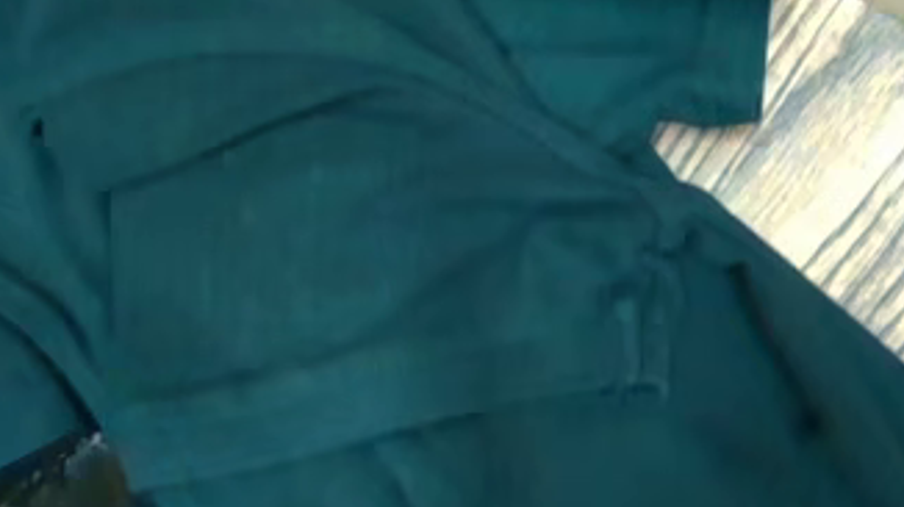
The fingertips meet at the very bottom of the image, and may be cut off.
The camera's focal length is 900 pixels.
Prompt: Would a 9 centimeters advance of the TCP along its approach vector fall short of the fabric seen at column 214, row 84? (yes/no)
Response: yes

